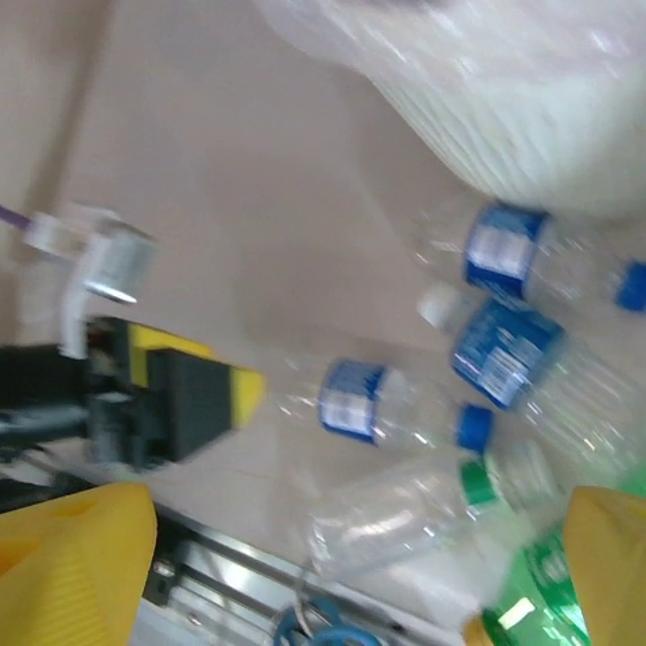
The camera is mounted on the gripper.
What's the straight-line gap from fingertip to the green bottle seen at (536, 613) (centimeters)? 25.0 centimetres
Camera distance of the blue label seen at (350, 386) (centimeters)? 36.2 centimetres
Tell me the sideways offset of the blue label seen at (350, 386) relative to the end effector. (in centimeters) Left by 0.5 centimetres
